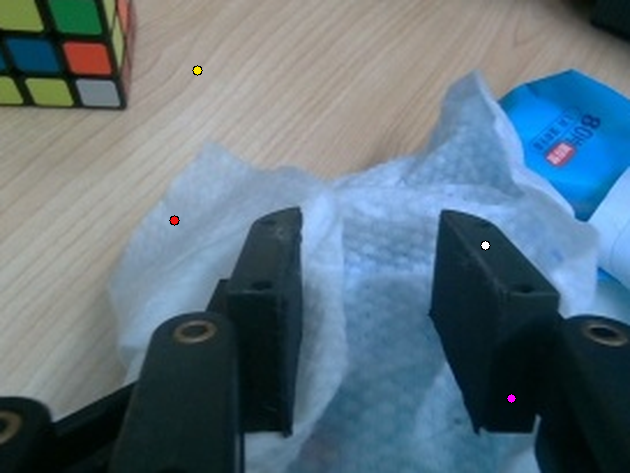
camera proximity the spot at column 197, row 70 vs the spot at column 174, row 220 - The spot at column 174, row 220
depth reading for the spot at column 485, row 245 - 0.089 m
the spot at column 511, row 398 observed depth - 0.077 m
